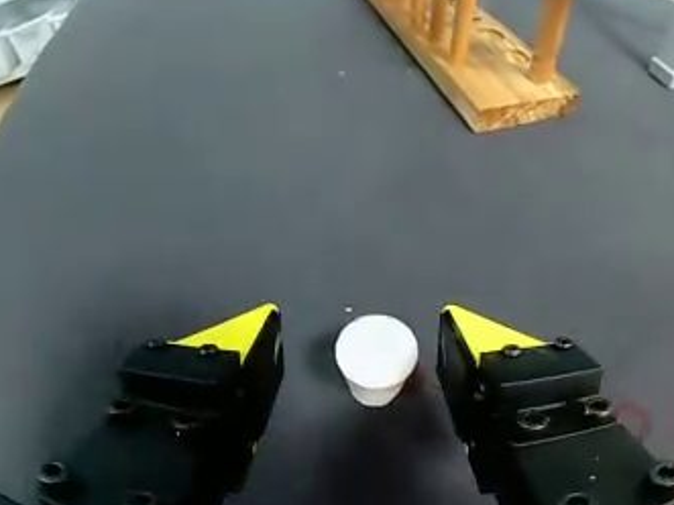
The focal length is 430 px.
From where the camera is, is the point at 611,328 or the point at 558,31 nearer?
the point at 611,328

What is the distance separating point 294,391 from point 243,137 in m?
0.131

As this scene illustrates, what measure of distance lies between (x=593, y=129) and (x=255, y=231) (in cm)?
18.3

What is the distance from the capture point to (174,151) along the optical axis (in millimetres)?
203

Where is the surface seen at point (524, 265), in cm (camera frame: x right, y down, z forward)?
(7.0, 0.7, 15.3)

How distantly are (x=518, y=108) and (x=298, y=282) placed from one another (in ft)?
0.456

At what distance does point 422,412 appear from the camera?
0.126 meters

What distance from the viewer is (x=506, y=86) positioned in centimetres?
20.2

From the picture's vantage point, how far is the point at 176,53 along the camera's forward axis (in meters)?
0.269

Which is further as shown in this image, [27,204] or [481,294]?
[27,204]

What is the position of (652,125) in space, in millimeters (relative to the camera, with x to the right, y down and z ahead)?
(187, -65, 197)

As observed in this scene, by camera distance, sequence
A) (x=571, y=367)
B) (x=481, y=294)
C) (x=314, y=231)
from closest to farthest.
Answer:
1. (x=571, y=367)
2. (x=481, y=294)
3. (x=314, y=231)

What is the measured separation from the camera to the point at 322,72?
0.241 m

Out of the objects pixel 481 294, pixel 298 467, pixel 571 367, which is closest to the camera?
pixel 571 367

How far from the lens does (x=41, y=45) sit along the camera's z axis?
5.089 ft

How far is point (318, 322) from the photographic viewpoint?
147mm

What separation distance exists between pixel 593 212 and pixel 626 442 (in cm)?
13.1

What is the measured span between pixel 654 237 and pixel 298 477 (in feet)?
0.553

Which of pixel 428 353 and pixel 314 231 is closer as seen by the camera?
pixel 428 353

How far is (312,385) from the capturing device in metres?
0.134

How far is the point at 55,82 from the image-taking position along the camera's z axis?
0.849 feet

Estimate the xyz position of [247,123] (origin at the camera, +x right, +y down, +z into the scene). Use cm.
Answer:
(-4.8, -6.6, 21.4)

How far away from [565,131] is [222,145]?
0.178 m
